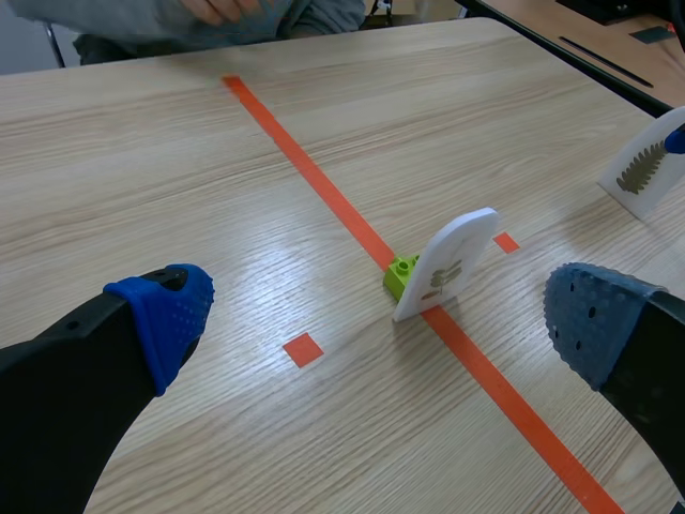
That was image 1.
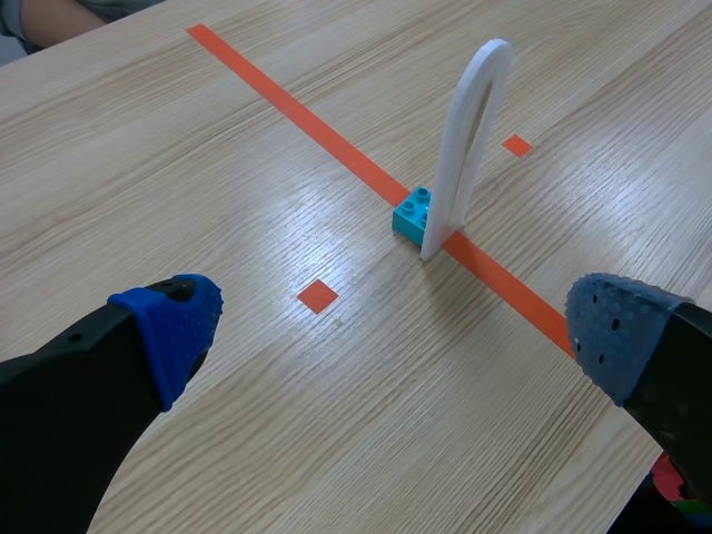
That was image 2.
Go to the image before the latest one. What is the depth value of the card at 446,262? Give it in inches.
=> The depth is 10.9 in.
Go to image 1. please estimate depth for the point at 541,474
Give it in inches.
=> I'd estimate 10.1 in.
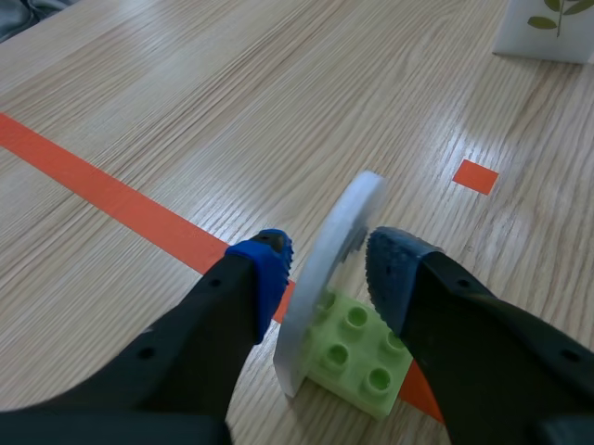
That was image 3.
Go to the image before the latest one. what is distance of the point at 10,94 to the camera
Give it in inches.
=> 15.4 in from the camera.
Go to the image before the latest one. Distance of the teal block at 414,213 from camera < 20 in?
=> yes
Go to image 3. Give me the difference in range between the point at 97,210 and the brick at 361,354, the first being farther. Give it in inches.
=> Looks like 2.8 in.
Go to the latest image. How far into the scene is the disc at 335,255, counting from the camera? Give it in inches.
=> Close to 3.6 in.
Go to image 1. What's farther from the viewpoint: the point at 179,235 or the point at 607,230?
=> The point at 607,230, it's more distant.
